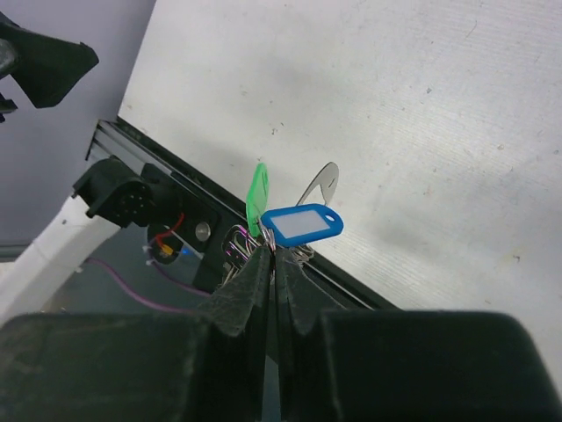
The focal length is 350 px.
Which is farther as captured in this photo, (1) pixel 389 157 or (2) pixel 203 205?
(2) pixel 203 205

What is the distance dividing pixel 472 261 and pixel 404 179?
10.7 cm

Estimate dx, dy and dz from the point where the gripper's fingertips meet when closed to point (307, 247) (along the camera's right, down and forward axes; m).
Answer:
(0.039, 0.029, 0.289)

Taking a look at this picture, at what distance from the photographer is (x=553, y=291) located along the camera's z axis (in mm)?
304

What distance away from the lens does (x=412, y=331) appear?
0.03m

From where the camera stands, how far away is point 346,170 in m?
0.41

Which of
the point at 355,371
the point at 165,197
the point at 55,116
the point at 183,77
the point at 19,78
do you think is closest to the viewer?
the point at 355,371

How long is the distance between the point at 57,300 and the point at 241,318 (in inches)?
34.50

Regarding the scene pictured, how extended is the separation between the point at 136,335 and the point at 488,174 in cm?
37.5

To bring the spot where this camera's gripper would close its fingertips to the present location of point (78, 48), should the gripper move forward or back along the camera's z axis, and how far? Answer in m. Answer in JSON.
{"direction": "forward", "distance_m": 0.120}

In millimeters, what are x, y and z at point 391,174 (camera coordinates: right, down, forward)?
(125, -39, 386)

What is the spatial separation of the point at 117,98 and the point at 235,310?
751 millimetres

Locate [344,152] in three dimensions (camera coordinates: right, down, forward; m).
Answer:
(0.079, -0.069, 0.416)

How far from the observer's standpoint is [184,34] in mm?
580

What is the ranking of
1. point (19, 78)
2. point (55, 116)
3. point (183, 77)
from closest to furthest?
1. point (19, 78)
2. point (183, 77)
3. point (55, 116)

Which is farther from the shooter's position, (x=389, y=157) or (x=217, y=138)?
(x=217, y=138)

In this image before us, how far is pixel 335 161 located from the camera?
423mm

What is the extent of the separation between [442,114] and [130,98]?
0.55m

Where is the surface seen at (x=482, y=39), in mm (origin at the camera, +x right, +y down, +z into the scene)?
(203, -170, 340)

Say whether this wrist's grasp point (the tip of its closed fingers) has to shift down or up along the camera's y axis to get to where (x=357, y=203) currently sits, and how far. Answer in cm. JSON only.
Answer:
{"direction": "up", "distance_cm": 2.6}

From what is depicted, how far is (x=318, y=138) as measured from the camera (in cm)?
43.6

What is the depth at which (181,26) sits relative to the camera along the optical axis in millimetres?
585

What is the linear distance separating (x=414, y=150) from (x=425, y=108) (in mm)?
46

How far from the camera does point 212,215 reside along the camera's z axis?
51.9cm

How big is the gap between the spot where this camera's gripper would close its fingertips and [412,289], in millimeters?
272

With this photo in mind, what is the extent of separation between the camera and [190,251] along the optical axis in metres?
0.55
